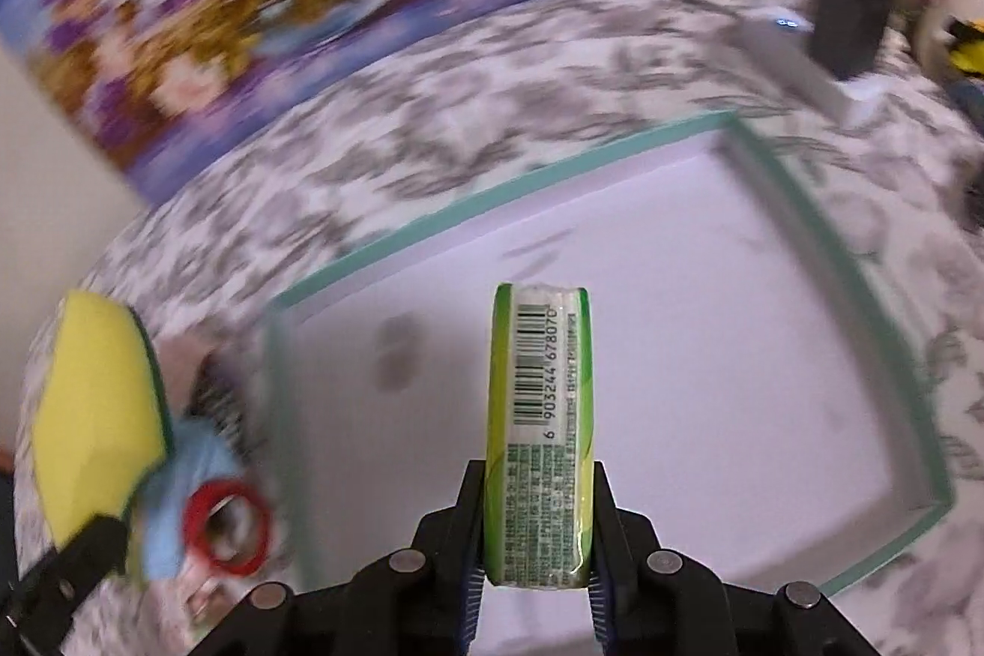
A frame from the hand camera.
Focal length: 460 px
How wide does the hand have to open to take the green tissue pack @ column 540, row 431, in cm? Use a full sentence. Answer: The width across the green tissue pack @ column 540, row 431 works out to 2.0 cm.
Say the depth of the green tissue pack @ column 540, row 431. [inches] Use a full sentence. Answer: The distance between the lens and the green tissue pack @ column 540, row 431 is 3.3 in.
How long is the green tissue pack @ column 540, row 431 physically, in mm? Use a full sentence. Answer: The estimate for the length of the green tissue pack @ column 540, row 431 is 61 mm.
